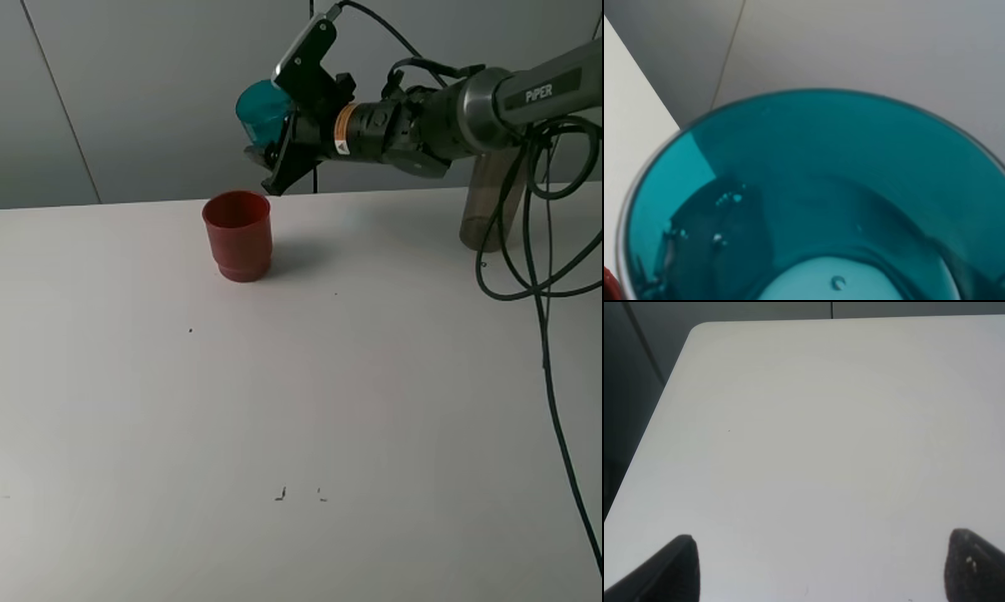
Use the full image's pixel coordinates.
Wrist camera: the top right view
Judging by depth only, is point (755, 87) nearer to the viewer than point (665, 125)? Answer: no
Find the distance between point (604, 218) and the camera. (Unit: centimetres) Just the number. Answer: 24.6
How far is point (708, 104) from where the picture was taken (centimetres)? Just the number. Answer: 51.1
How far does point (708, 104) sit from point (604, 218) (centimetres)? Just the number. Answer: 28.5
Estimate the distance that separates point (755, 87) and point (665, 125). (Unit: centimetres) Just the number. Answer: 15.7
